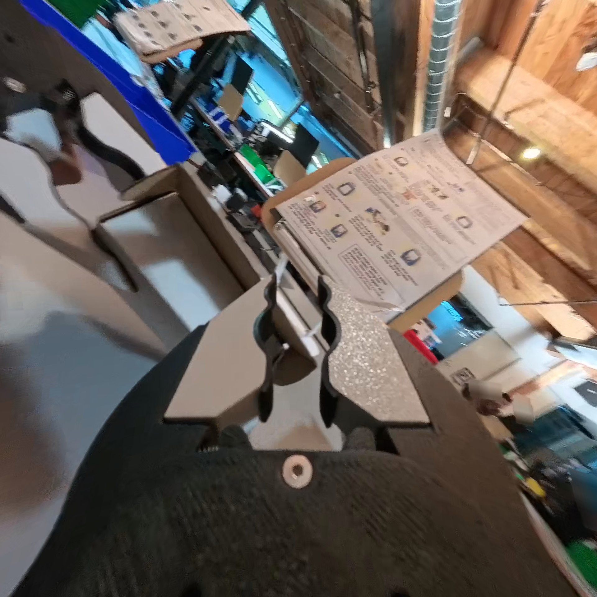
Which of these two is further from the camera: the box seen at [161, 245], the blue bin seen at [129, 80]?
The blue bin.

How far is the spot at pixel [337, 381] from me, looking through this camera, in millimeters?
73 millimeters.

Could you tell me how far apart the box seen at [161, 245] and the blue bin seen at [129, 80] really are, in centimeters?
62.1 centimeters.

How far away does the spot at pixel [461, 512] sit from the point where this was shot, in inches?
1.8 inches.

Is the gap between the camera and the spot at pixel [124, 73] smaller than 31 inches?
Yes.

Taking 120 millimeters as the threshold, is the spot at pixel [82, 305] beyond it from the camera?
Yes.

